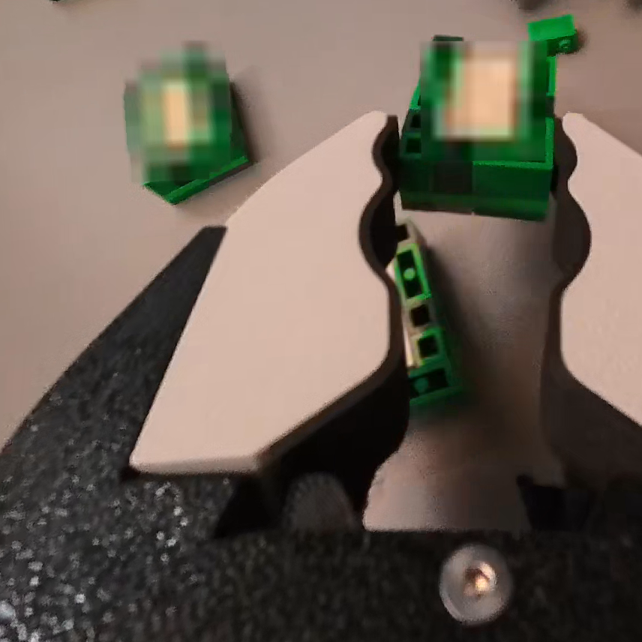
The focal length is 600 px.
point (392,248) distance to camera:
11.1 cm.
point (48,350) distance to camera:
22.9 cm.
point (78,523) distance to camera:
7.1 cm.
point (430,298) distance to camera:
15.6 cm.
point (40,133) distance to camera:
27.6 cm.
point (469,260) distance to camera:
17.3 cm.
